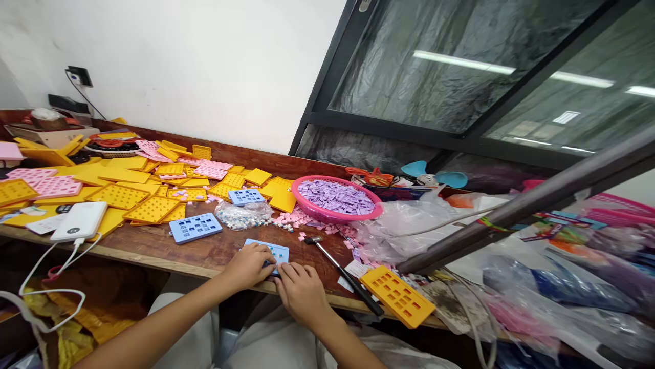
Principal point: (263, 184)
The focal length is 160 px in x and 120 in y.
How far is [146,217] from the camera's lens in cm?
49.8

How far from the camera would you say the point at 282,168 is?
2.977ft

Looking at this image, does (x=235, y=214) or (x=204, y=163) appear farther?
(x=204, y=163)

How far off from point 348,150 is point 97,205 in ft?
3.673

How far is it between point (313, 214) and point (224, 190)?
1.266ft

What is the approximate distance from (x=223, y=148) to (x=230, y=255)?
696 mm

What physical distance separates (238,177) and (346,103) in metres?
0.735

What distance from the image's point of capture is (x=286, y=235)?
540 mm

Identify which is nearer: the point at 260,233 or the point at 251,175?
the point at 260,233

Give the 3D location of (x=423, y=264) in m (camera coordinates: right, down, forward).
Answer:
(0.433, 0.287, 0.440)

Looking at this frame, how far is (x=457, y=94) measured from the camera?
2.444 ft

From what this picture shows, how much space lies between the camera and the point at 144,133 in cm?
88.5

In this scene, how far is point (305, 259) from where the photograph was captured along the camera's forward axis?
47.1cm

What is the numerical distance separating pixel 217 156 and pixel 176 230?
2.004ft

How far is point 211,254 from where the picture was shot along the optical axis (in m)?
0.432

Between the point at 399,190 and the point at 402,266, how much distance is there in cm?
44.7

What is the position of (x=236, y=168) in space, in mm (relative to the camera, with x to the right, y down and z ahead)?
(-157, -121, 907)

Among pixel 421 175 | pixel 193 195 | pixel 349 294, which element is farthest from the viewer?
pixel 421 175

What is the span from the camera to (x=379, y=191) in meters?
0.725

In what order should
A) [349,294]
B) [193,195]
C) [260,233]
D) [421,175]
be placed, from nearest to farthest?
[349,294] → [260,233] → [193,195] → [421,175]

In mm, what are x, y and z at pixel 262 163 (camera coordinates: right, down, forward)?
(-12, -164, 914)

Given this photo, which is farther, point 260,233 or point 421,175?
point 421,175

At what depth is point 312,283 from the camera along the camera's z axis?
0.343 meters
